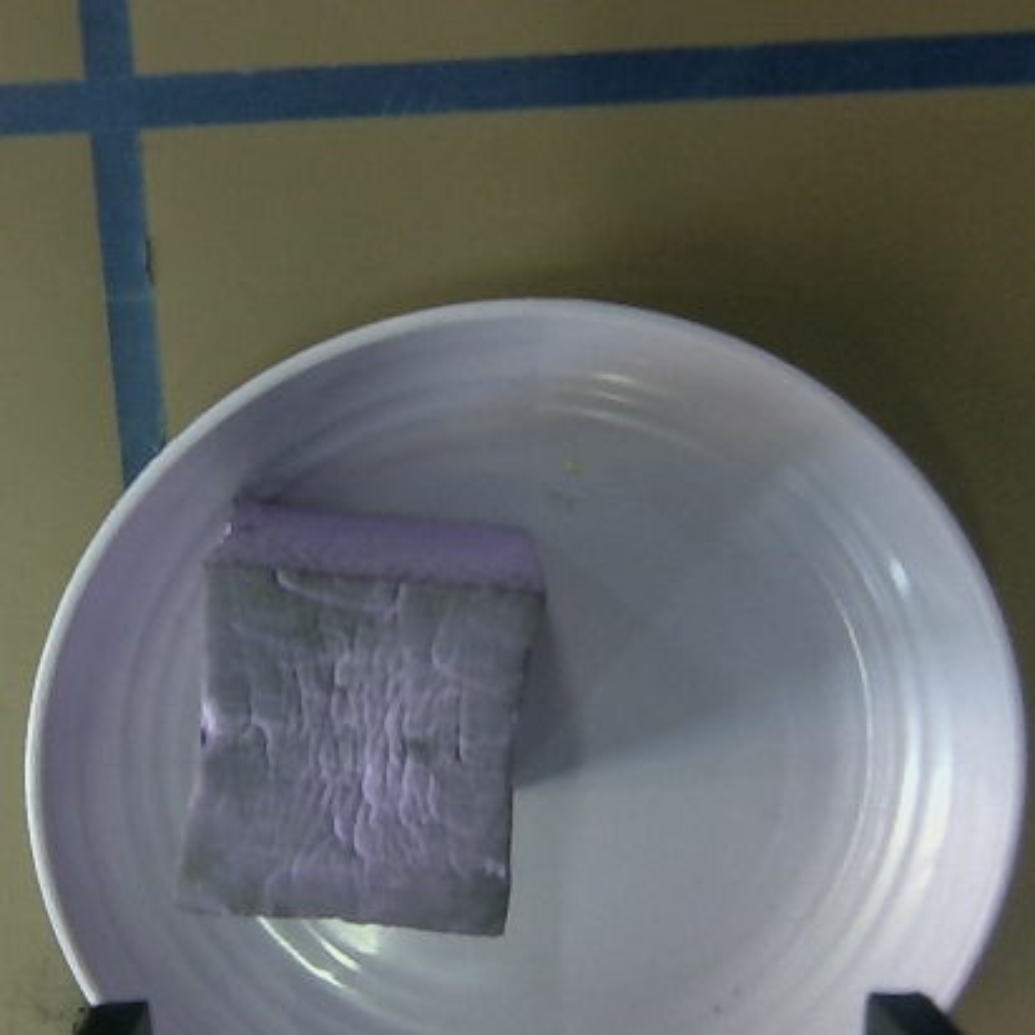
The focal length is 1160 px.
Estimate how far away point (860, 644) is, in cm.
24.1
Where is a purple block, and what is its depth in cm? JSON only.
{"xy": [365, 747], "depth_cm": 19.8}
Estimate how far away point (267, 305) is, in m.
0.234
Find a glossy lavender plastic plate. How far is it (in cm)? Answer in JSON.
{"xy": [805, 830], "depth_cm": 25.3}
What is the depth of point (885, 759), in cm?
24.5
